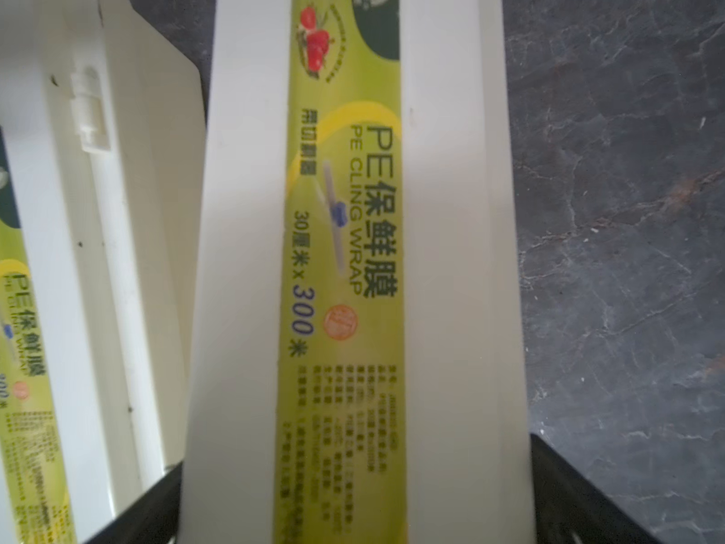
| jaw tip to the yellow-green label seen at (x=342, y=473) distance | 0.031 m |
